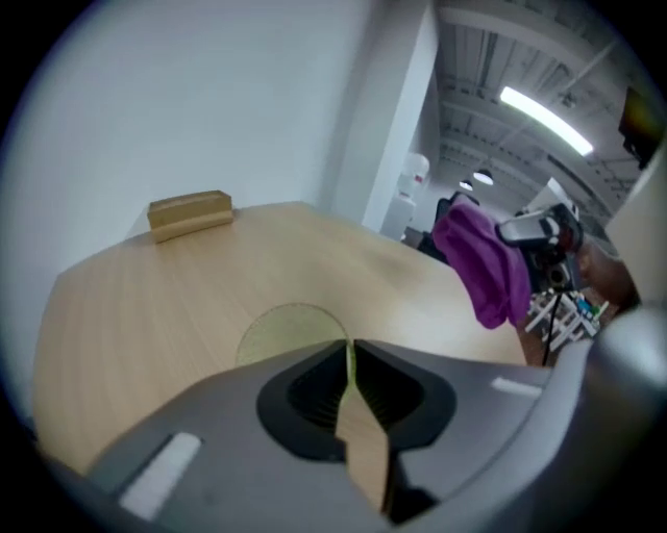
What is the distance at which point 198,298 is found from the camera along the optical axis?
0.202 metres

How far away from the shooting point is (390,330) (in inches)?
9.66

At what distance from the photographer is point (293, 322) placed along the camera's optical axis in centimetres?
12.1

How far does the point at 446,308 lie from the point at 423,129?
271.8 centimetres

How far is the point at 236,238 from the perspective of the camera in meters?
0.361

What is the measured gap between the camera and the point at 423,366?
0.063m

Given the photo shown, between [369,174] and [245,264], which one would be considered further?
[369,174]

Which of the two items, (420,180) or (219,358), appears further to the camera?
(420,180)

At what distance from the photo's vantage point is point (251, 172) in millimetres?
491

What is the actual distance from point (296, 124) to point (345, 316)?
2.417 feet

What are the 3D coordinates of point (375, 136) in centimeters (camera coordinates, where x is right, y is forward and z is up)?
(19.5, 70.3, 69.8)

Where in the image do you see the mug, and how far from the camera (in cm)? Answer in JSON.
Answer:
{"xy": [288, 331], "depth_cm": 12.1}

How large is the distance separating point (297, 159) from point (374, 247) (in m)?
0.531

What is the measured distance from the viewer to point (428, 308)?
30.7cm

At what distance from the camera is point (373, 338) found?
0.745 feet

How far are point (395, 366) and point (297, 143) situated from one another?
792 mm

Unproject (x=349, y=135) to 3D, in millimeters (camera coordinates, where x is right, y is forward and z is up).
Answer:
(58, 761, 753)

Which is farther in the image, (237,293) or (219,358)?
(237,293)
